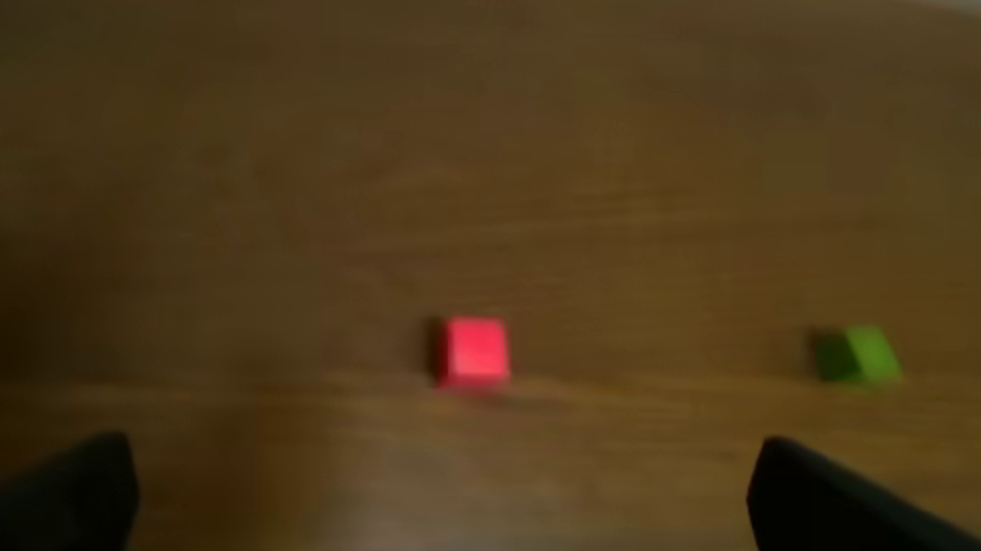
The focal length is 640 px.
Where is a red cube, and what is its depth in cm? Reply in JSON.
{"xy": [468, 350], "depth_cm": 29.1}
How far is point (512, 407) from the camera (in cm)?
30.6
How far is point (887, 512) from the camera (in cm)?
6.8
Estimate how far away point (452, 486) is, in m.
0.279
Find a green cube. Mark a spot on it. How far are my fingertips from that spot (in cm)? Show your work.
Where the fingertips would meet: pixel (435, 473), depth ≈ 9.6 cm
Green cube: pixel (853, 354), depth ≈ 35.0 cm
Forward = object depth - fingertip depth = 35.0 - 9.6 = 25.4 cm
Right of the fingertips ≈ 23.1 cm
Down from the fingertips ≈ 2.9 cm
Distance = sqrt(forward^2 + right^2 + down^2) = sqrt(25.4^2 + 23.1^2 + 2.9^2) = 34.5 cm
